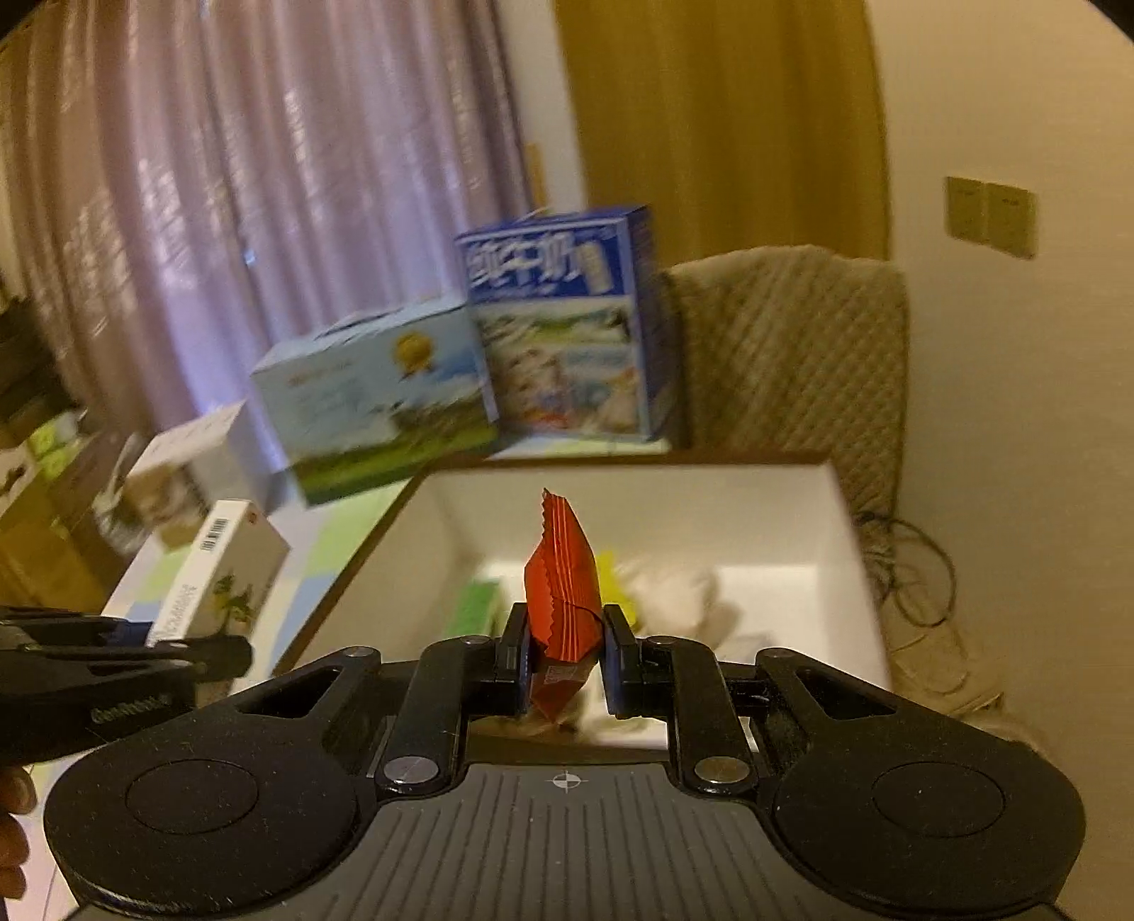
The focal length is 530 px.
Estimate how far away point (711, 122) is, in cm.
58.1
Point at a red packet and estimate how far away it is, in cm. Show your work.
Position in the image: (560, 577)
Edge pixels: (527, 606), (601, 602)
Size in pixels = √((601 − 527)² + (606 − 602)²) = 74 px
Physical size ≈ 1.8 cm
Depth = focal length × physical size / size in pixels = 530 × 1.8 / 74 = 12.9 cm
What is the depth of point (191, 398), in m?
1.45
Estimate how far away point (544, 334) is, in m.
0.62
